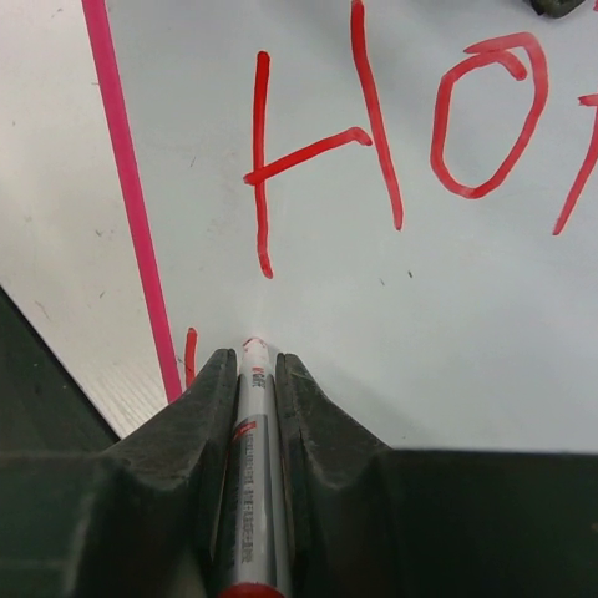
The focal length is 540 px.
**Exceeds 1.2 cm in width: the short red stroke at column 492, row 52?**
Yes.

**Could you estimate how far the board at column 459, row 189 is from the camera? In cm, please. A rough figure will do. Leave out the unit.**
16

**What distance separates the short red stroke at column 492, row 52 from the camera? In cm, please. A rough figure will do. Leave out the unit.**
14

